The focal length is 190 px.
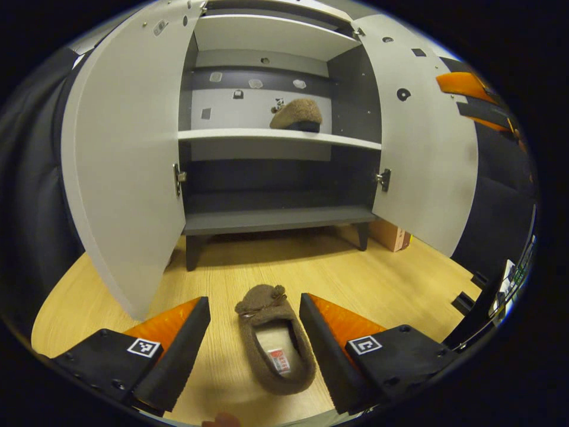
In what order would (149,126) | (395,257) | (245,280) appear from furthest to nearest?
1. (395,257)
2. (245,280)
3. (149,126)

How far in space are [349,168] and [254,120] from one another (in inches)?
14.49

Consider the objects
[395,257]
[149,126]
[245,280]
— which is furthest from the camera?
[395,257]

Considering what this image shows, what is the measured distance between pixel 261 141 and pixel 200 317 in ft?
1.946

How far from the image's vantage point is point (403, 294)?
0.361 metres

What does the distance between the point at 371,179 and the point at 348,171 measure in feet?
0.372

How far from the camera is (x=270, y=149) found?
60.4 cm

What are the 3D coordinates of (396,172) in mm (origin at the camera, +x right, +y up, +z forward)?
(288, 114, 411)

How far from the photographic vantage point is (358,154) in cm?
54.5

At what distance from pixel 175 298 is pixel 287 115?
483 mm

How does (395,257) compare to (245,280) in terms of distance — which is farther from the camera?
(395,257)

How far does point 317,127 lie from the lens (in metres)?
0.358

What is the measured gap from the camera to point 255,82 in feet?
1.678

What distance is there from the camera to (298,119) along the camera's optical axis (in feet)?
1.138

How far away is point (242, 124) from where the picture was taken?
567 mm

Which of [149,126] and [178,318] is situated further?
[149,126]

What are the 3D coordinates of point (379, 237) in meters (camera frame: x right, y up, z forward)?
(0.320, -0.088, 0.572)

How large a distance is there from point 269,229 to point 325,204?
0.753 feet

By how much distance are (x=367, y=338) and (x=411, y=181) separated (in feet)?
1.400

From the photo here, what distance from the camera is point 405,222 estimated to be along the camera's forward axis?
1.315 ft

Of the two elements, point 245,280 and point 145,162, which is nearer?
point 145,162

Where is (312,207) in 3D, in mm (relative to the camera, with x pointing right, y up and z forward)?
(73, 17, 497)

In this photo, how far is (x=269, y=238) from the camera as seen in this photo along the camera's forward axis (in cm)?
54.5
